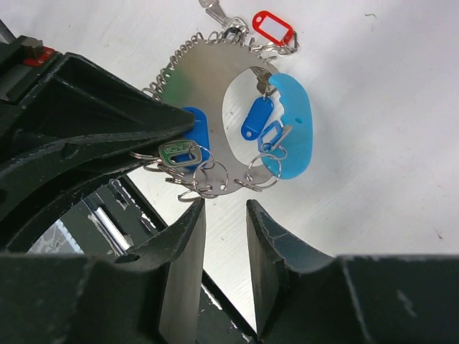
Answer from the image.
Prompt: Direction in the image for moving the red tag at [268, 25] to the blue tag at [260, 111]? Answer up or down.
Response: Down.

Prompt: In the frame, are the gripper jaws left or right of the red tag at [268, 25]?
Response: Left.

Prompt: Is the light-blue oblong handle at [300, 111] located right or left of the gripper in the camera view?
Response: Right.

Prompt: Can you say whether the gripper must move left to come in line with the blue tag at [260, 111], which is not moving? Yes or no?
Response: No.

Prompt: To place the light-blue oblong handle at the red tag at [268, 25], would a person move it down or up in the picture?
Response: Up.

